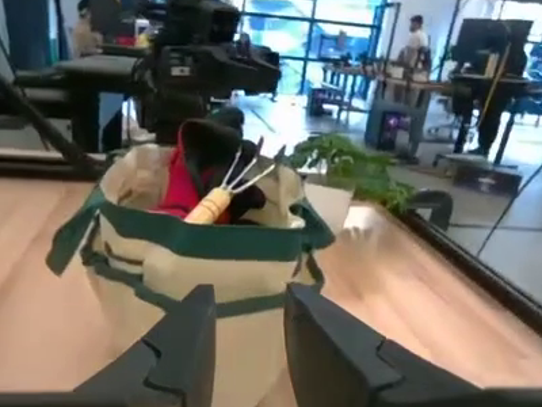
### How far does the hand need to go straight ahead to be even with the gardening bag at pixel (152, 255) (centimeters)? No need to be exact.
13 centimeters forward.

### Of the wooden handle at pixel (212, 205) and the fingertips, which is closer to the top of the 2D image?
The wooden handle at pixel (212, 205) is closer to the top edge than the fingertips.

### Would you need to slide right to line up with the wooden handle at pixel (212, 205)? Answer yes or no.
no

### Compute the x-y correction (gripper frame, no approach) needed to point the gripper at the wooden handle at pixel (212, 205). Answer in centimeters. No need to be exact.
It's 1 centimeter to the left and 4 centimeters down in the gripper's frame.

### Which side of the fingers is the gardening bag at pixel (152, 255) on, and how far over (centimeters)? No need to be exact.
4 centimeters to the left, approximately.

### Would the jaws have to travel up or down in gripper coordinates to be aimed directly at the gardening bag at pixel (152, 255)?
Shift down.

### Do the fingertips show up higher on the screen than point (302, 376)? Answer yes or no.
Yes.

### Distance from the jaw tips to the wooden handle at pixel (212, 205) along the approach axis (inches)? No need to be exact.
Approx. 8 inches.

